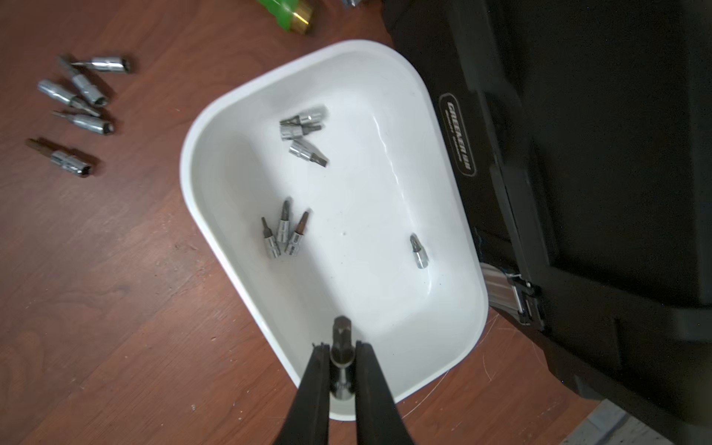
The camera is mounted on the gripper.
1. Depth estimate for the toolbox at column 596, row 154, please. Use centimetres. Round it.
I'd estimate 11 cm.
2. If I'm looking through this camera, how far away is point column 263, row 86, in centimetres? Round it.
Around 15 cm.
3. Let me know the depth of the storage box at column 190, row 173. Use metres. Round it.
About 0.14 m.
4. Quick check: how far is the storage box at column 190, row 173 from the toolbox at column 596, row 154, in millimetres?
The distance is about 203 mm.
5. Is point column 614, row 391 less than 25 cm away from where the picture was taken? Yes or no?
Yes.
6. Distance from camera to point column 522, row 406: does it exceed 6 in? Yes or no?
Yes.
